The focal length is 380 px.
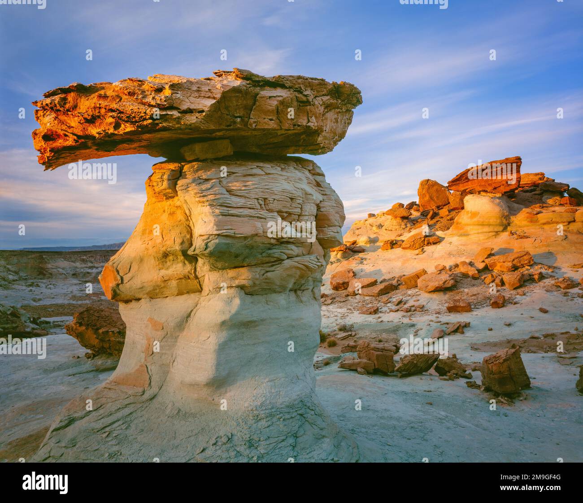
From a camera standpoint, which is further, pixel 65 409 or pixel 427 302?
pixel 427 302

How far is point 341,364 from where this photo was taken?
10.2 m

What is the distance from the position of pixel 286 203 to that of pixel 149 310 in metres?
2.52

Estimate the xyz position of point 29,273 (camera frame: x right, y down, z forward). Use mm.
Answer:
(-18540, 1525, 27078)

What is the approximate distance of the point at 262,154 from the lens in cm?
538

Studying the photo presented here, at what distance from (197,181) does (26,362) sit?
8.94 meters

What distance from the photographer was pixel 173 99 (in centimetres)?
408

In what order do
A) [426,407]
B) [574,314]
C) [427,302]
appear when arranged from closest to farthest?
[426,407] → [574,314] → [427,302]

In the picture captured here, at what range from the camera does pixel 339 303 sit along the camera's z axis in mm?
20266

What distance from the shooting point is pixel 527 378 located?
7.88 m

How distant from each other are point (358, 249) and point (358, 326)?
10375 millimetres

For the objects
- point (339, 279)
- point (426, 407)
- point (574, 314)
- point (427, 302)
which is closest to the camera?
point (426, 407)

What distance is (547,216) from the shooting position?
19328mm

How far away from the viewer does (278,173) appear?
5016 mm

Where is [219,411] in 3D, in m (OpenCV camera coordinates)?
(-0.88, 1.94, 4.65)

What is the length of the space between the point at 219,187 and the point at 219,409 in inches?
106

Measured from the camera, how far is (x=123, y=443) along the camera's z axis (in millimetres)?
4566

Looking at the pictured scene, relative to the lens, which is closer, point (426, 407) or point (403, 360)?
point (426, 407)

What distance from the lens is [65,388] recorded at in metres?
8.58

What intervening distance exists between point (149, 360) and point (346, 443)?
2896mm

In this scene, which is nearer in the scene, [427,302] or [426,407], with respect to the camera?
[426,407]

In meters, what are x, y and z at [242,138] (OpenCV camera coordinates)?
(-0.62, -1.43, 4.84)

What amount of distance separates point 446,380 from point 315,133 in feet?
22.1
